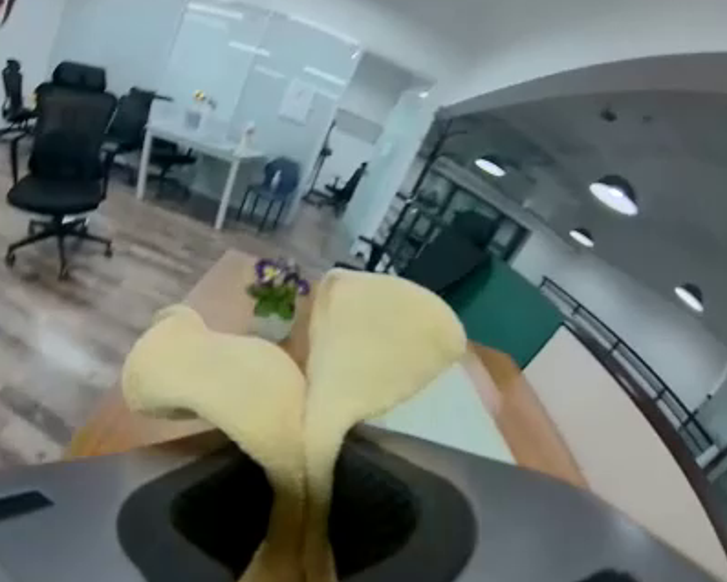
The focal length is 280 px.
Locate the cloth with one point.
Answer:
(365, 343)

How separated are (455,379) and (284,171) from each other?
9.478 feet

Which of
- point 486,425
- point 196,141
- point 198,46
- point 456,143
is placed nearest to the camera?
point 486,425

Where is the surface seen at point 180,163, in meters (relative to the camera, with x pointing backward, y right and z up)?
(-2.295, -1.854, 1.337)

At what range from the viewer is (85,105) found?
902mm

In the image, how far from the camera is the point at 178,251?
5.673ft

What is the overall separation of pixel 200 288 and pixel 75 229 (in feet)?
5.066

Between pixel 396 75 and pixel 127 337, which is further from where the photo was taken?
pixel 396 75

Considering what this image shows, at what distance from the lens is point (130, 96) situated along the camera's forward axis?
6.707 ft

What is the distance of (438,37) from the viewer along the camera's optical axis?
8.011ft

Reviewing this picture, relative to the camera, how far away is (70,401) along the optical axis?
62.7cm

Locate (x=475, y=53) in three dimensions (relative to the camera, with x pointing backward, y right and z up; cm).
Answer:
(-253.6, 139.3, 264.1)

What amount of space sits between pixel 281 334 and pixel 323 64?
3241mm

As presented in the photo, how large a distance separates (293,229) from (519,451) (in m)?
3.246

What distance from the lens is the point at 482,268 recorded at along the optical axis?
149.5cm

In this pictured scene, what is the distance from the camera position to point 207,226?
2.271 meters

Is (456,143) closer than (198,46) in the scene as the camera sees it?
No

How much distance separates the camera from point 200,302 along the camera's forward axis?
0.468 metres
